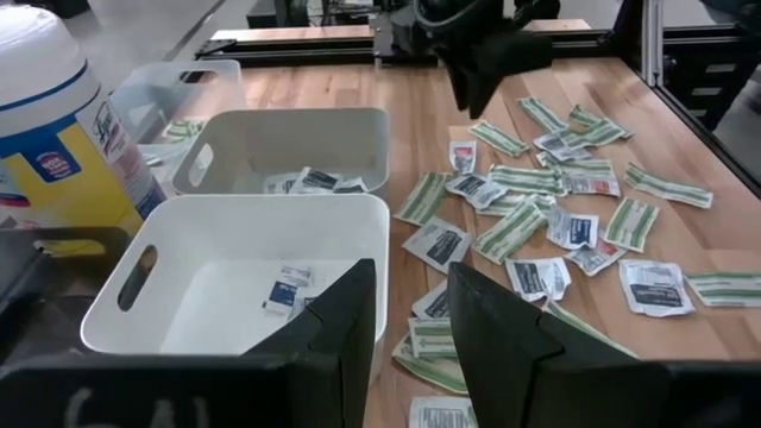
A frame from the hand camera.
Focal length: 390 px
**Question:** If the end effector travels 160 mm straight along where it's pointed, does it stop short of the white bin seen at [265, 143]?
A. Yes
B. No
**Answer:** A

**Question:** How far should you strafe to line up with the strip seen at [685, 194]?
A. 315 mm to the right
B. 315 mm to the left
**Answer:** A

**Question:** Could you work out how far sideways the hand must move to line up with the white bin seen at [265, 143]?
A. 147 mm to the left
B. 147 mm to the right
**Answer:** A

**Question:** Along the gripper's forward direction, how far do the fingertips have left to the strip seen at [685, 194]?
A. 137 mm
B. 300 mm
**Answer:** B

